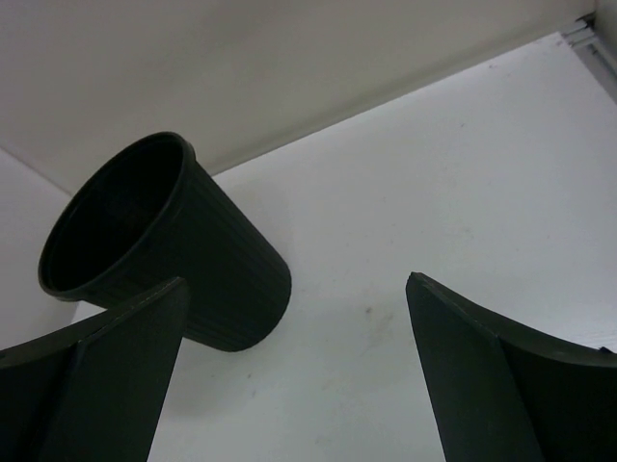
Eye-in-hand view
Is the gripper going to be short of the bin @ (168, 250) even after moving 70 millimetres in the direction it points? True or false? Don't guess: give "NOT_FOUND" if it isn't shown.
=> true
